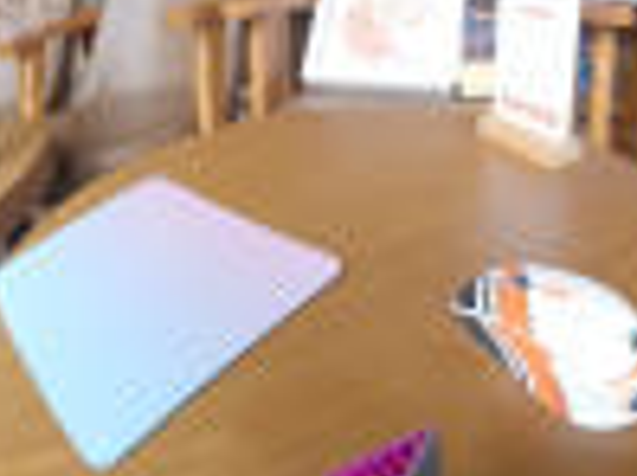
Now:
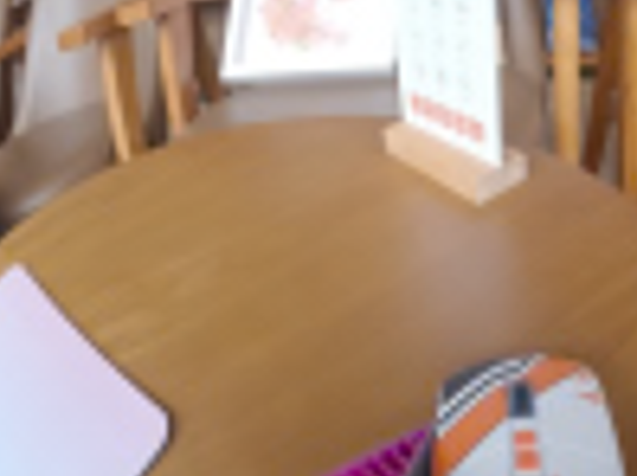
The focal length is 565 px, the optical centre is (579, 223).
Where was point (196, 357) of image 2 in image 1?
[354, 231]
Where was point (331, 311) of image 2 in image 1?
[455, 213]
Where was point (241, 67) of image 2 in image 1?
[319, 71]
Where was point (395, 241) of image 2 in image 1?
[494, 182]
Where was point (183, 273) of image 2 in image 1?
[331, 188]
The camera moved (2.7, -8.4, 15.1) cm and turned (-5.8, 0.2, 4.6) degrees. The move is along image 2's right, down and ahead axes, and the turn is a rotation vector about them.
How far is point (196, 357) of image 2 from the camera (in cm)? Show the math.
Same point in image 1: (354, 231)
Lens distortion: too large to triangulate
Depth by eye ≈ 22.0 cm
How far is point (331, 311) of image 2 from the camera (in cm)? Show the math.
Same point in image 1: (455, 213)
Lens distortion: too large to triangulate
Depth by eye ≈ 25.5 cm
